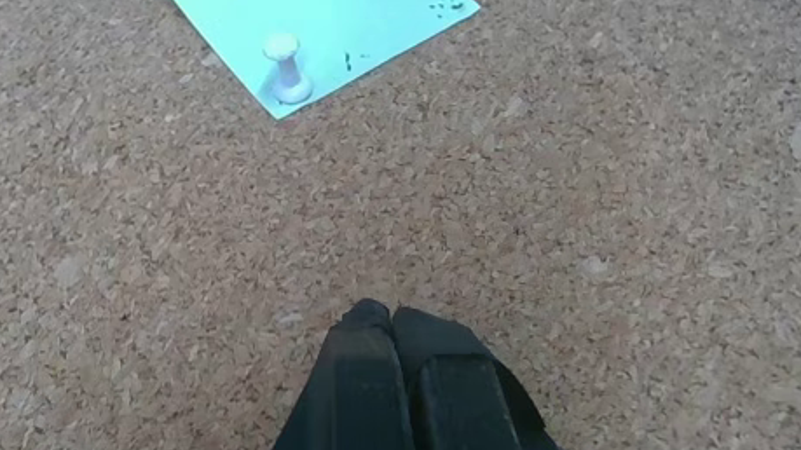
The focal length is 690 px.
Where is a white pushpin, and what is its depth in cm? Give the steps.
Location: (290, 86)
Endpoints: (280, 33), (295, 103)
Size in pixels = √((295 - 280)² + (103 - 33)²) = 72 px
True size ≈ 1.3 cm
Distance = focal length × true size / size in pixels = 690 × 1.3 / 72 = 12.5 cm
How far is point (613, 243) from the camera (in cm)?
11.2
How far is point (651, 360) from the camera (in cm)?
10.1
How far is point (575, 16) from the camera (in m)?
0.140
